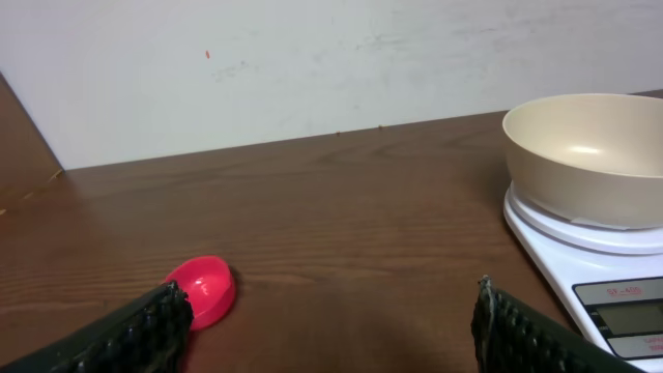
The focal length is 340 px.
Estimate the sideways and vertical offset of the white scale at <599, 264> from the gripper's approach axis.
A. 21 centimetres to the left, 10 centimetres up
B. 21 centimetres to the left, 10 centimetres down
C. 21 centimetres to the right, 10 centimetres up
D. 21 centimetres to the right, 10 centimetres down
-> D
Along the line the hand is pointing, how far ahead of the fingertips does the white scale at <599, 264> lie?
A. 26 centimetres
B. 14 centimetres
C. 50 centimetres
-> B
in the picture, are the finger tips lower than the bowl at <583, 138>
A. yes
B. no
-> A
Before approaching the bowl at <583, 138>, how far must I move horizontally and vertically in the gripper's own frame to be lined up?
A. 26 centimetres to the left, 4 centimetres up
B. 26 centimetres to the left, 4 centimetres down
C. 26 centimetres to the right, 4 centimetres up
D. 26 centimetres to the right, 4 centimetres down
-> D
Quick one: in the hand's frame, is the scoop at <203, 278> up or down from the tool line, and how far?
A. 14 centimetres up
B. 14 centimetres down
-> B
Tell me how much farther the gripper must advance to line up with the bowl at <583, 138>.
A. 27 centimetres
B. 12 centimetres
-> A
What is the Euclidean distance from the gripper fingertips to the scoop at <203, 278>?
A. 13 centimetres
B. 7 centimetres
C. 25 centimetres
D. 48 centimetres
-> C
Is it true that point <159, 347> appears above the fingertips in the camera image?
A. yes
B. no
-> B
